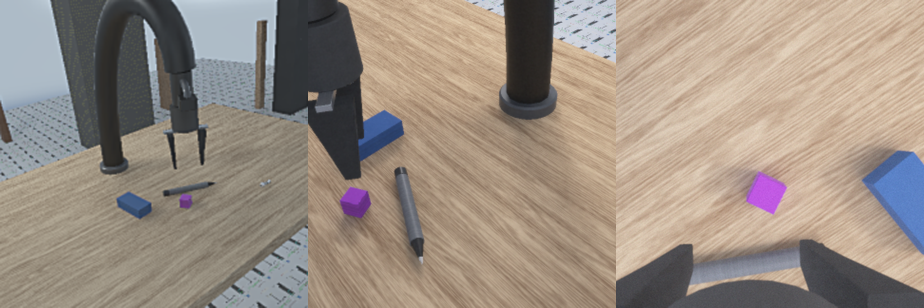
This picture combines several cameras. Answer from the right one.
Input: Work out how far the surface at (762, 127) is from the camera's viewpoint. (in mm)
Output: About 258 mm.
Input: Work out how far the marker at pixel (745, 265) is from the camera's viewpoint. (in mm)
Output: About 247 mm.
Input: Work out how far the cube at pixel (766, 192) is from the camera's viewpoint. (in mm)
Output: About 237 mm.
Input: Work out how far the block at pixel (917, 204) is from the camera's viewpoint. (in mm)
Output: About 244 mm.
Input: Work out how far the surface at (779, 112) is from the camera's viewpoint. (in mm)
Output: About 258 mm.
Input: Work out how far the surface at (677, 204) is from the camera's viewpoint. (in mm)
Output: About 256 mm.
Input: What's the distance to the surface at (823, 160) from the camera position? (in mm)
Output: About 263 mm from the camera.
